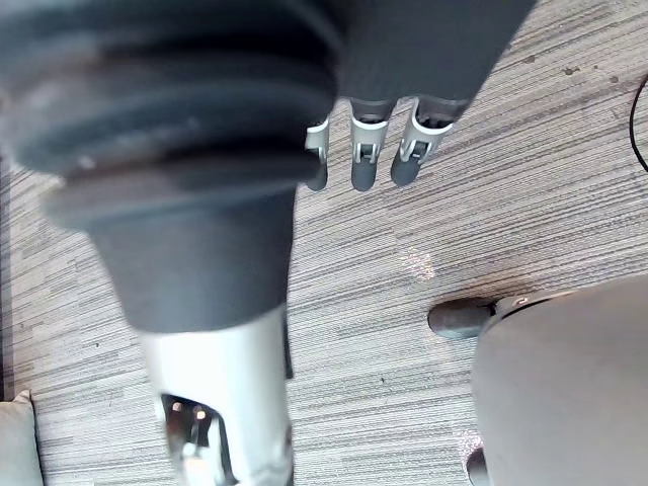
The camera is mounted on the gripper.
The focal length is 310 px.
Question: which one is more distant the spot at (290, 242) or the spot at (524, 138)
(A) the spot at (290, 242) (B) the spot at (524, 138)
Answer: (B)

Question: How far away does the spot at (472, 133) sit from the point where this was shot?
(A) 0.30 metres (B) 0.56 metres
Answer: (B)

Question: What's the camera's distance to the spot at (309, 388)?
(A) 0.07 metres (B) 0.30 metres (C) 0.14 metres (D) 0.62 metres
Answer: (D)

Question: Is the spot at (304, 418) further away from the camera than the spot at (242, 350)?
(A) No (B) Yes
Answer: (B)

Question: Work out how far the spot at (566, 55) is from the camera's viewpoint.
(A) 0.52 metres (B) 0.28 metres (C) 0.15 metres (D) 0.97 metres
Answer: (A)

